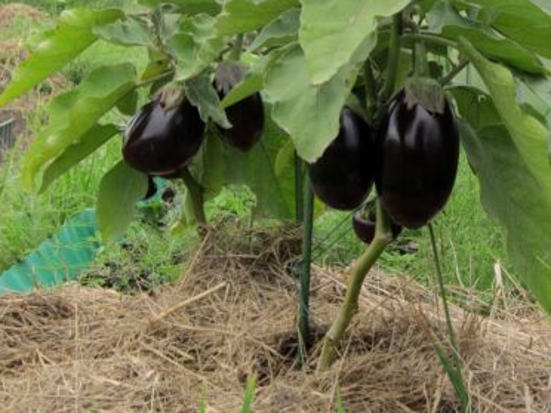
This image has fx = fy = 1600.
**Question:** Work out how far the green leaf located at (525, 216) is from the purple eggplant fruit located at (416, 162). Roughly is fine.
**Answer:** approx. 0.2 m

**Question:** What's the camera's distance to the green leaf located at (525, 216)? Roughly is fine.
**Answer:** approx. 1.8 m

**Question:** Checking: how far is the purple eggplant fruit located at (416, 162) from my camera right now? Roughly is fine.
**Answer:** approx. 1.7 m

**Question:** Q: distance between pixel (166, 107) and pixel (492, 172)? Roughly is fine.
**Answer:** approx. 0.4 m

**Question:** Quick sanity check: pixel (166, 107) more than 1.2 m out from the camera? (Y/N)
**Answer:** Y

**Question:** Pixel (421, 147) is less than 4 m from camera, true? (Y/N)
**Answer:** Y

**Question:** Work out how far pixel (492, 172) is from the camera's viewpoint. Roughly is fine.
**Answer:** approx. 1.8 m

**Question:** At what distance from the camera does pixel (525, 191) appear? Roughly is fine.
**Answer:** approx. 1.8 m

